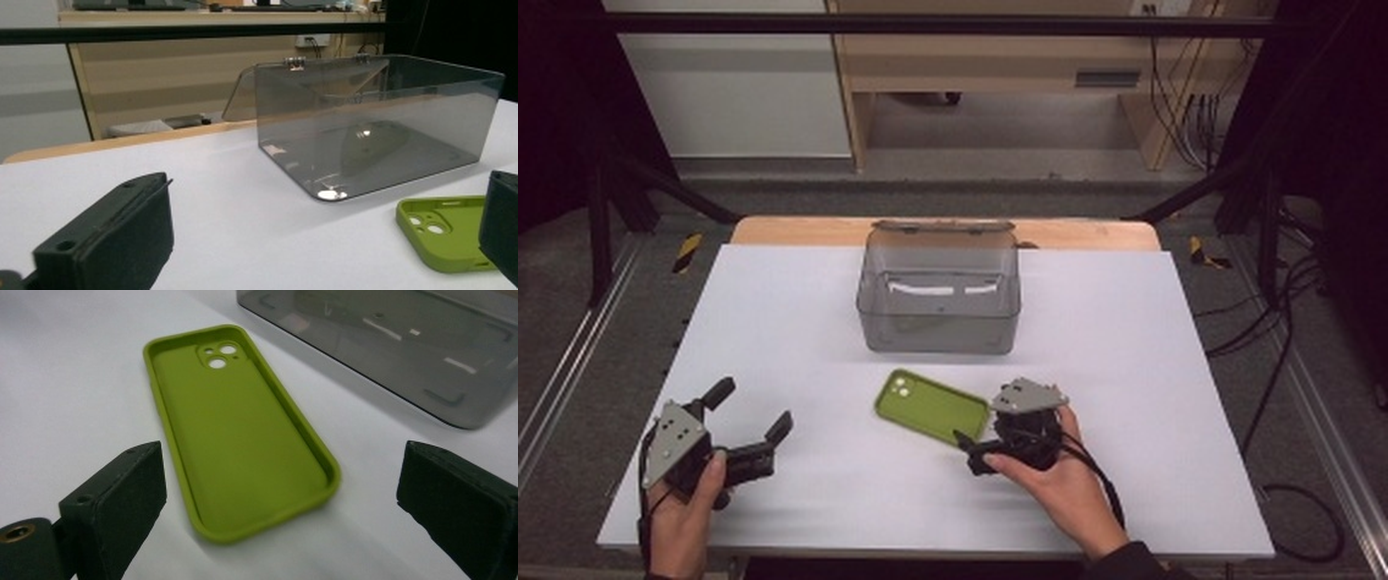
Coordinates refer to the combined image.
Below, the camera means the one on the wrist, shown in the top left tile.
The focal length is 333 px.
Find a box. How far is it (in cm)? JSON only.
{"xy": [378, 127], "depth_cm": 28.5}
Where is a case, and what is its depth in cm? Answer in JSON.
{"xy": [445, 233], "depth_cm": 25.9}
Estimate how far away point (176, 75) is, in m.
1.39
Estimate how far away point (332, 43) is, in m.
1.63
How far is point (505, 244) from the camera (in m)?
0.08
